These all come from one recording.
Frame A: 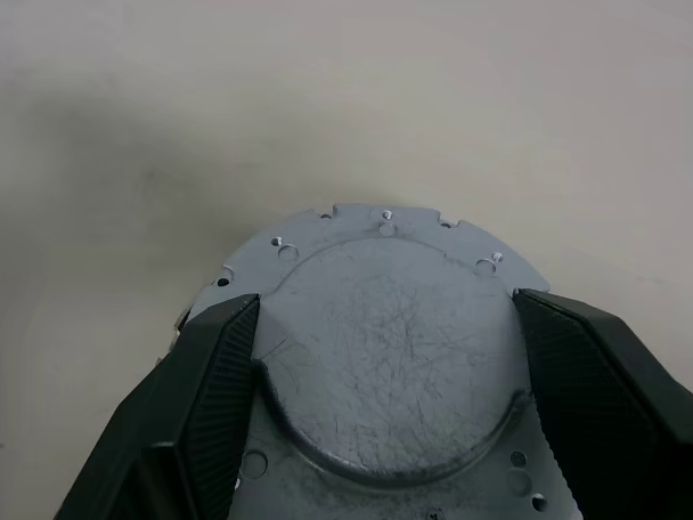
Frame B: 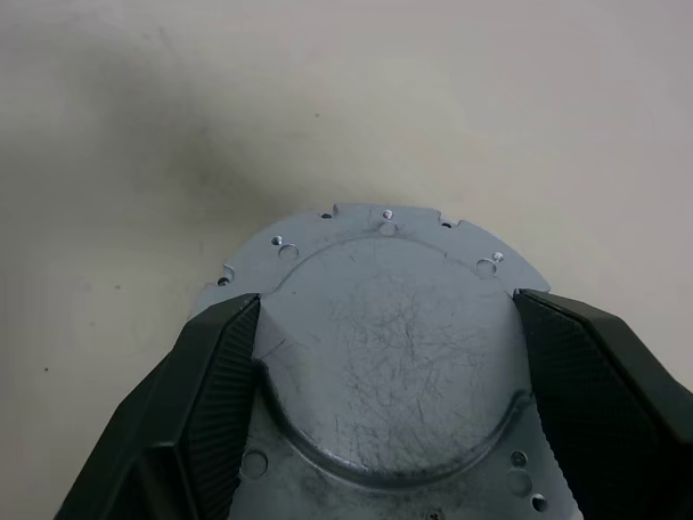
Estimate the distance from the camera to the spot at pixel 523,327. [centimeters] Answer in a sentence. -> As far as I can tell, the spot at pixel 523,327 is 10 cm from the camera.
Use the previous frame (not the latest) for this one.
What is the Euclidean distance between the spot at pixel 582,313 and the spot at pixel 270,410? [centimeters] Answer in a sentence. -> In the real scene, the spot at pixel 582,313 and the spot at pixel 270,410 are separated by 6 cm, point to point.
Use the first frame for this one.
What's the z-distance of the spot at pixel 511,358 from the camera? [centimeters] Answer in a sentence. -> Looking through the camera, the spot at pixel 511,358 is about 9 cm away.
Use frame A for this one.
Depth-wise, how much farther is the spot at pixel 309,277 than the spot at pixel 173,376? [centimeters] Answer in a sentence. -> The distance from the camera to the spot at pixel 309,277 exceeds that to the spot at pixel 173,376 by 4 cm.
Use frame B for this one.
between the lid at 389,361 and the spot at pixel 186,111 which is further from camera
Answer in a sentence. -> From the camera's viewpoint, the farther of the lid at 389,361 and the spot at pixel 186,111 is the spot at pixel 186,111.
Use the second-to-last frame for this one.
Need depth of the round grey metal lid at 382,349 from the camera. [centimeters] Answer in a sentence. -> Seen from the camera, the round grey metal lid at 382,349 lies at a depth of 9 cm.
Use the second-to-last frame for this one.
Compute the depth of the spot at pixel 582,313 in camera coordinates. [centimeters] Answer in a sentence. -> The distance between the lens and the spot at pixel 582,313 is 8 cm.
